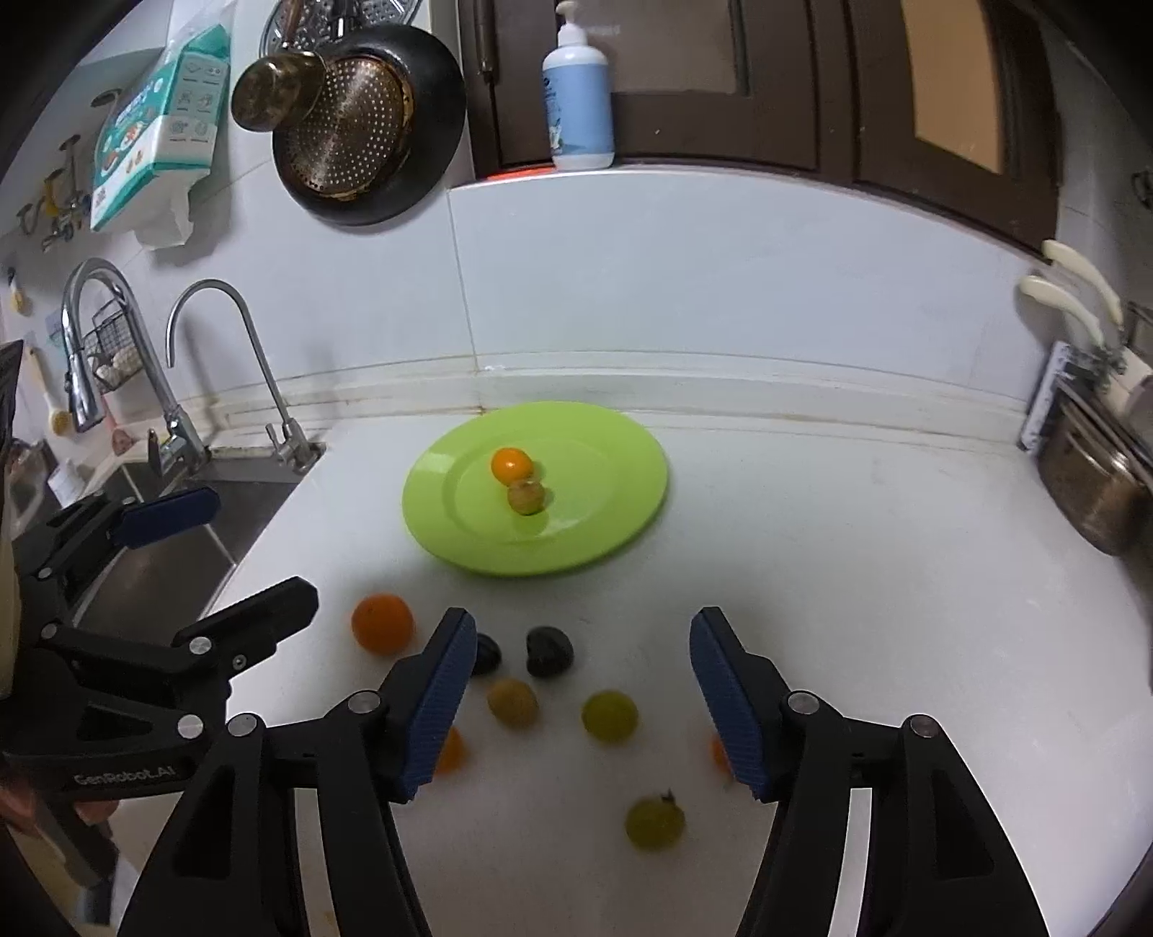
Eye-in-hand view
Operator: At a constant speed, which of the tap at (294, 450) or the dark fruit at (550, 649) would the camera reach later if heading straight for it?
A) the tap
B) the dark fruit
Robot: A) the tap
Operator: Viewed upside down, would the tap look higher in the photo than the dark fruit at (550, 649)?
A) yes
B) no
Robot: B) no
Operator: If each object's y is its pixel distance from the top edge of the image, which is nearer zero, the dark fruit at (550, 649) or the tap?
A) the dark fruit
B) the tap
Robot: B) the tap
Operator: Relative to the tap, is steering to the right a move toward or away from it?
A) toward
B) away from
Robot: B) away from
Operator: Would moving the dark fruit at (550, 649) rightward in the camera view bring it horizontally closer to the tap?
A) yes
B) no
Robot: B) no
